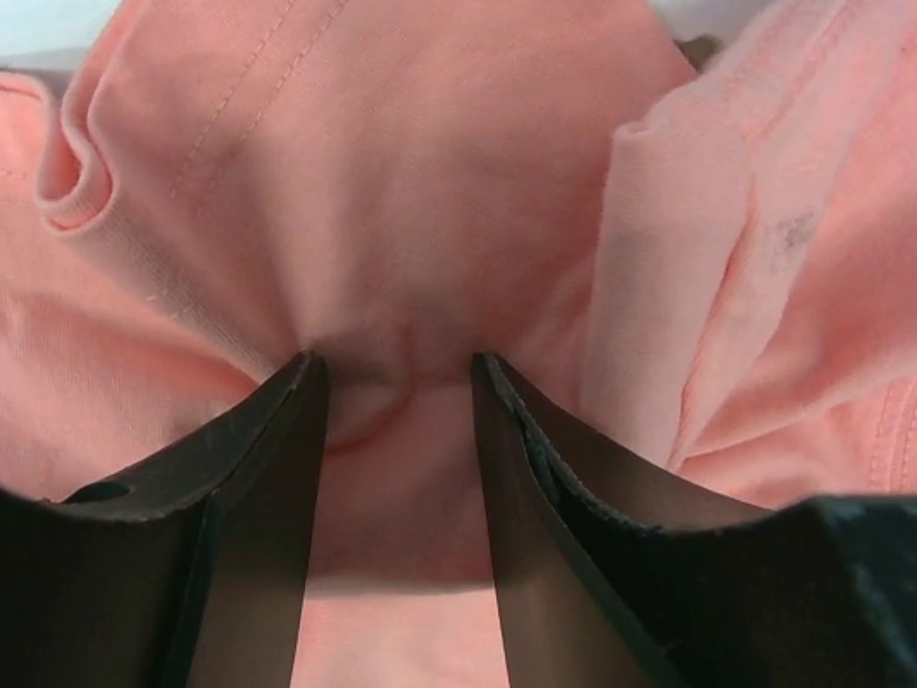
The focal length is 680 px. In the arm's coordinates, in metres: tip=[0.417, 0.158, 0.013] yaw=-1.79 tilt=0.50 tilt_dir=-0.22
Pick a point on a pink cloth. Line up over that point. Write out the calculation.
Pink cloth: pixel (340, 137)
Where the gripper would land: (395, 366)
Offset right in the picture ≈ -0.009 m
Offset up in the picture ≈ 0.051 m
Picture right, in the arm's axes = (cos(yaw), sin(yaw)) = (cos(-1.79), sin(-1.79)) = (-0.217, -0.976)
Picture up, in the arm's axes = (-sin(yaw), cos(yaw)) = (0.976, -0.217)
Move = offset right × picture right + offset up × picture up = -0.009 × (-0.217, -0.976) + 0.051 × (0.976, -0.217) = (0.052, -0.002) m
New position = tip + move = (0.417, 0.158) + (0.052, -0.002) = (0.469, 0.156) m
Distance to move = √(0.052² + (-0.002)²) = 0.052 m
Lined up to begin with (within 0.02 m)? 0.052 ≥ 0.02, so no
